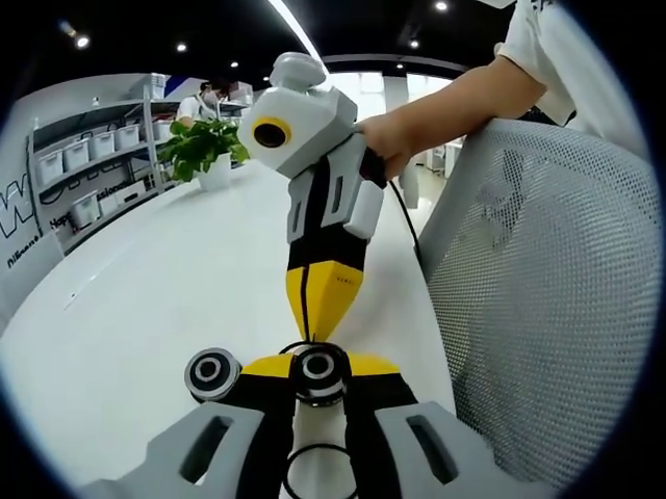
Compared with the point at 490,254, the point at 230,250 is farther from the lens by 14 cm.
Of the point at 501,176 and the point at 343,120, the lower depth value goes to the point at 343,120.
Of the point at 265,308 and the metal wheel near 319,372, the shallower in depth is the metal wheel near 319,372.
